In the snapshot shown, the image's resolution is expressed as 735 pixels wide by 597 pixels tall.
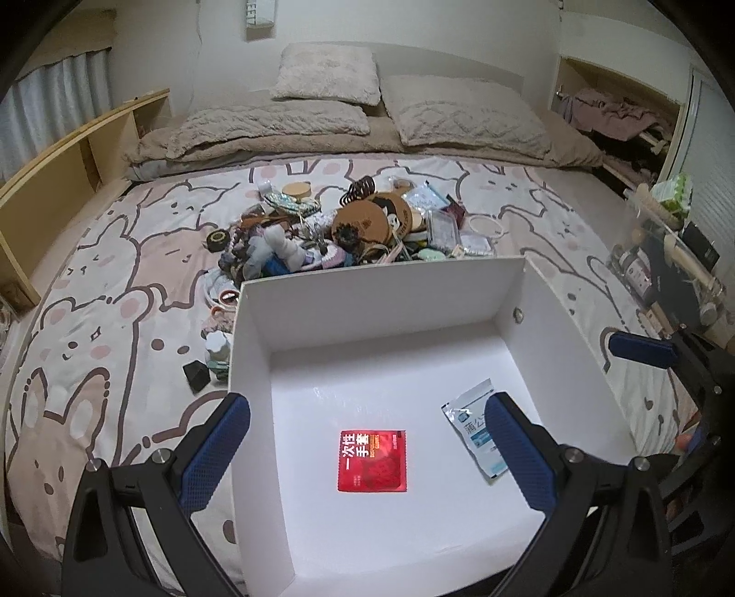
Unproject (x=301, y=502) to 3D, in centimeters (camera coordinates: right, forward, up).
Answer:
(-6.0, 22.1, -17.9)

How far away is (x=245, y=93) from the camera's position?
0.874m

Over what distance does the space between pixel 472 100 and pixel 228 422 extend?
3.976 feet

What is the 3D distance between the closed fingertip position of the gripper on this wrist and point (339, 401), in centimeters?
17.4

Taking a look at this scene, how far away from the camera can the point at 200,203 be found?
56.9 centimetres

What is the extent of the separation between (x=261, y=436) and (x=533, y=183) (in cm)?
97.8

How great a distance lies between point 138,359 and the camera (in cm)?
30.1

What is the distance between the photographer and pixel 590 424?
198 millimetres

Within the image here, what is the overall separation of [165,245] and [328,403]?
1.585 feet

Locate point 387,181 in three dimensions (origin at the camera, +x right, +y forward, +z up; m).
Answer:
(0.055, 0.630, 0.323)

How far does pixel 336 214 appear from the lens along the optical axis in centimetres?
46.1

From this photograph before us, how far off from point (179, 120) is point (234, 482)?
1155mm

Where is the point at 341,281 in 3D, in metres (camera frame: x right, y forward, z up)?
(-0.022, 0.263, 0.032)

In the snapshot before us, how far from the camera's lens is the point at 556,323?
0.820 ft

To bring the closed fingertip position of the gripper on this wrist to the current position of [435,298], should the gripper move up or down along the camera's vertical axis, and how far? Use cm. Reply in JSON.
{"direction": "up", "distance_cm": 5.3}

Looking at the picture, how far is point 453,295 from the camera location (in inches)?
12.26

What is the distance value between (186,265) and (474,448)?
0.527 meters

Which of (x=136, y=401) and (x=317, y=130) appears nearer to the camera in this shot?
(x=136, y=401)

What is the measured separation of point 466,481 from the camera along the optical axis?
235 millimetres

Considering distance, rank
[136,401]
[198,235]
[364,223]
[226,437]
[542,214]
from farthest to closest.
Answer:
[542,214] > [198,235] > [364,223] > [136,401] > [226,437]

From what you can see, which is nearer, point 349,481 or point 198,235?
point 349,481

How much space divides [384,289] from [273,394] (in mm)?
166

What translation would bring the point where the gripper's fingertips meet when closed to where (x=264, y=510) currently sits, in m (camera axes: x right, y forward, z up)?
(-0.078, 0.041, -0.118)

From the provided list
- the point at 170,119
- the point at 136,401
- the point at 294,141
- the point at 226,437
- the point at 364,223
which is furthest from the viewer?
the point at 170,119

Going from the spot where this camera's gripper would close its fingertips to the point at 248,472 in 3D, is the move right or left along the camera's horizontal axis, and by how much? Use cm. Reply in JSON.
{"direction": "left", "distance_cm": 8.2}

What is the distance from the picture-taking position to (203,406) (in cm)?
27.8

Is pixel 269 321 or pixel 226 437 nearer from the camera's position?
pixel 226 437
